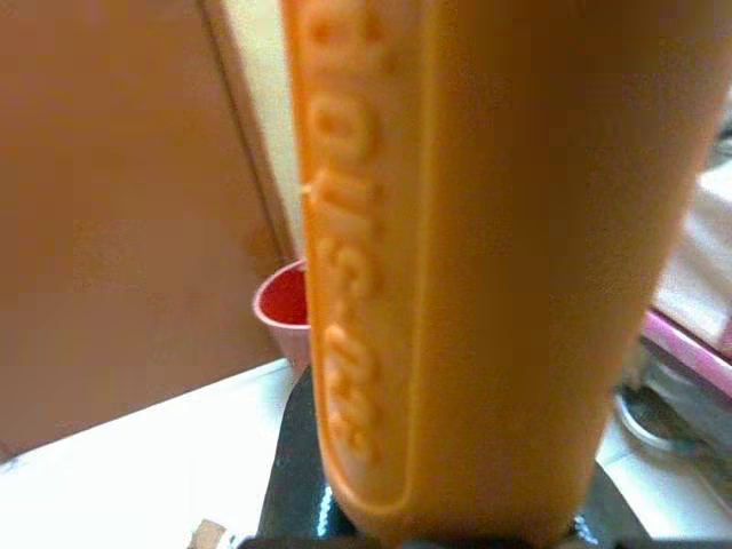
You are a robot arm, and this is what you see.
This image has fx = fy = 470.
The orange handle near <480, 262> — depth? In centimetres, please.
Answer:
The orange handle near <480, 262> appears at a camera distance of 4.5 centimetres.
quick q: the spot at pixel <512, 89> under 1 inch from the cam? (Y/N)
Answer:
N
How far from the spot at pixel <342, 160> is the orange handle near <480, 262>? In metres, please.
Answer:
The Euclidean distance from the orange handle near <480, 262> to the spot at pixel <342, 160> measures 0.017 metres.
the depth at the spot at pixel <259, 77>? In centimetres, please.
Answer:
From the viewpoint of this photo, the spot at pixel <259, 77> is 88.4 centimetres away.
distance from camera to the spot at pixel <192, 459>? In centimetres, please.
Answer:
From the lens, the spot at pixel <192, 459> is about 102.3 centimetres away.
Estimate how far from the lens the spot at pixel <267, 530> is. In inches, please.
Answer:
The spot at pixel <267, 530> has a depth from the camera of 2.5 inches.
